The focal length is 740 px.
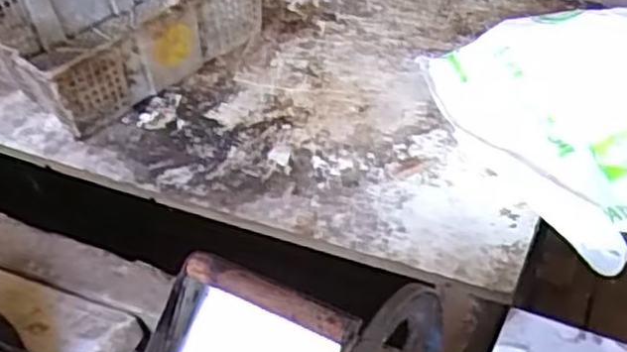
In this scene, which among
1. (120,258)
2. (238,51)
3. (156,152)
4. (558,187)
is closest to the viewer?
(558,187)

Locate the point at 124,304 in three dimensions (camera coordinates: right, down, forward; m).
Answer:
(-0.258, 0.176, 1.095)

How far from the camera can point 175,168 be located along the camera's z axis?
1237mm

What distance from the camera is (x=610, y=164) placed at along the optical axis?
41.40 inches

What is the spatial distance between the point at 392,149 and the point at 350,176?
0.279 feet

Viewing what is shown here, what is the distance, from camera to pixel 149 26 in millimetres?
1282

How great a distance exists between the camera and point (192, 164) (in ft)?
4.081

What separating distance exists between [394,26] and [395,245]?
1.865 feet

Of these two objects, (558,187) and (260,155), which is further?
(260,155)

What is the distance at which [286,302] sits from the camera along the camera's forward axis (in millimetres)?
646

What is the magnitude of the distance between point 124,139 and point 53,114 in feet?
0.483

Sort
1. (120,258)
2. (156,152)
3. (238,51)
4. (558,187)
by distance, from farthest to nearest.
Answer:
(238,51) > (156,152) > (120,258) > (558,187)

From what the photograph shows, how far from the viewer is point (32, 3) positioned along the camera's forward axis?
1.444 meters

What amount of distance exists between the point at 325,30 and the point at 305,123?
0.938ft

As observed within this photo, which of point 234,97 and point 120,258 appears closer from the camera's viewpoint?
point 120,258

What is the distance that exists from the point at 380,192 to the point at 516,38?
0.321 m

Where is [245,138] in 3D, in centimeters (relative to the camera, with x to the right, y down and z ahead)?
(-11.1, -6.6, 127.2)

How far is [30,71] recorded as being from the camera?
3.978ft

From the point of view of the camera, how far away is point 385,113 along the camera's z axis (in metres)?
1.292

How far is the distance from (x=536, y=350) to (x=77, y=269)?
2.350ft

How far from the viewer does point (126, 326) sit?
3.516ft

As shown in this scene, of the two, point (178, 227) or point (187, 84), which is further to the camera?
point (187, 84)

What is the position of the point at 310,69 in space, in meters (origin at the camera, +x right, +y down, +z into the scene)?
(-0.004, -0.202, 1.402)
